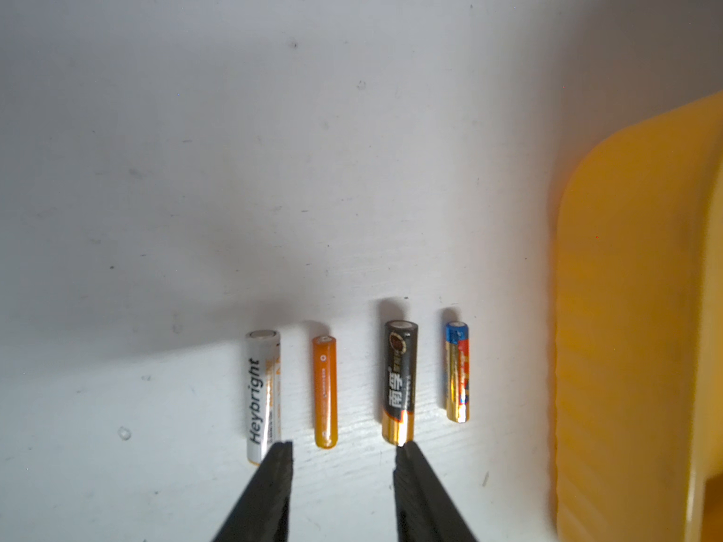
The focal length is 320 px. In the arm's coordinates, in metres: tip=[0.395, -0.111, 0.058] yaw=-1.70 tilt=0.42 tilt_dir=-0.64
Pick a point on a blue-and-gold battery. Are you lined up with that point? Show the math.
Blue-and-gold battery: pixel (455, 329)
Going straight down, the gripper lands at: (328, 396)
Error right in the picture ≈ 0.056 m
Error up in the picture ≈ 0.023 m
Picture right, in the arm's axes = (cos(yaw), sin(yaw)) = (cos(-1.70), sin(-1.70)) = (-0.129, -0.992)
Picture up, in the arm's axes = (-sin(yaw), cos(yaw)) = (0.992, -0.129)
Move = error right * picture right + error up * picture up = 0.056 * (-0.129, -0.992) + 0.023 * (0.992, -0.129) = (0.016, -0.059) m
Goal = tip + move = (0.395, -0.111) + (0.016, -0.059) = (0.411, -0.170) m
Length of the move = sqrt(0.016^2 + (-0.059)^2) = 0.061 m
Lined up (within 0.02 m)? 0.061 >= 0.02, so no
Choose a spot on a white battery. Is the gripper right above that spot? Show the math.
White battery: pixel (261, 342)
Going straight down, the gripper lands at: (328, 396)
Error right in the picture ≈ -0.025 m
Error up in the picture ≈ 0.025 m
Picture right, in the arm's axes = (cos(yaw), sin(yaw)) = (cos(-1.70), sin(-1.70)) = (-0.129, -0.992)
Picture up, in the arm's axes = (-sin(yaw), cos(yaw)) = (0.992, -0.129)
Move = error right * picture right + error up * picture up = -0.025 * (-0.129, -0.992) + 0.025 * (0.992, -0.129) = (0.028, 0.022) m
Goal = tip + move = (0.395, -0.111) + (0.028, 0.022) = (0.423, -0.089) m
Length of the move = sqrt(0.028^2 + 0.022^2) = 0.036 m
Lined up (within 0.02 m)? 0.036 >= 0.02, so no
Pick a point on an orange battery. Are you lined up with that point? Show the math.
Orange battery: pixel (323, 344)
Going straight down, the gripper lands at: (328, 396)
Error right in the picture ≈ -0.002 m
Error up in the picture ≈ 0.021 m
Picture right, in the arm's axes = (cos(yaw), sin(yaw)) = (cos(-1.70), sin(-1.70)) = (-0.129, -0.992)
Picture up, in the arm's axes = (-sin(yaw), cos(yaw)) = (0.992, -0.129)
Move = error right * picture right + error up * picture up = -0.002 * (-0.129, -0.992) + 0.021 * (0.992, -0.129) = (0.021, -0.001) m
Goal = tip + move = (0.395, -0.111) + (0.021, -0.001) = (0.416, -0.112) m
Length of the move = sqrt(0.021^2 + (-0.001)^2) = 0.021 m
Lined up (within 0.02 m)? 0.021 >= 0.02, so no
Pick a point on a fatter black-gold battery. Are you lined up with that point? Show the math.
Fatter black-gold battery: pixel (402, 331)
Going straight down, the gripper lands at: (328, 396)
Error right in the picture ≈ 0.030 m
Error up in the picture ≈ 0.026 m
Picture right, in the arm's axes = (cos(yaw), sin(yaw)) = (cos(-1.70), sin(-1.70)) = (-0.129, -0.992)
Picture up, in the arm's axes = (-sin(yaw), cos(yaw)) = (0.992, -0.129)
Move = error right * picture right + error up * picture up = 0.030 * (-0.129, -0.992) + 0.026 * (0.992, -0.129) = (0.022, -0.033) m
Goal = tip + move = (0.395, -0.111) + (0.022, -0.033) = (0.417, -0.144) m
Length of the move = sqrt(0.022^2 + (-0.033)^2) = 0.040 m
Lined up (within 0.02 m)? 0.040 >= 0.02, so no
